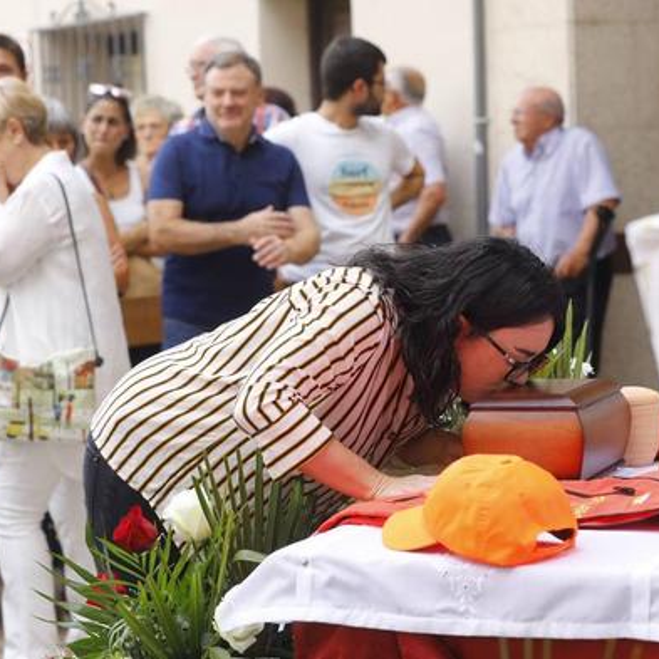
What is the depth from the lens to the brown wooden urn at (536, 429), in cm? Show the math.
Opposite edges: (462, 432), (630, 427)
True size parallel to the image plane ≈ 27.4 cm
Size in pixels = √((630 − 462)² + (432 − 427)²) = 168 px
Focal length ≈ 1910 px
Distance from the camera = focal length × true size / size in pixels = 1910 × 27.4 / 168 = 311.5 cm
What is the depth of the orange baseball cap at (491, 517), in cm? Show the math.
Opposite edges: (388, 517), (572, 546)
True size parallel to the image plane ≈ 24.7 cm
Size in pixels = √((572 − 388)² + (546 − 517)²) = 186 px
Distance from the camera = focal length × true size / size in pixels = 1910 × 24.7 / 186 = 253.6 cm
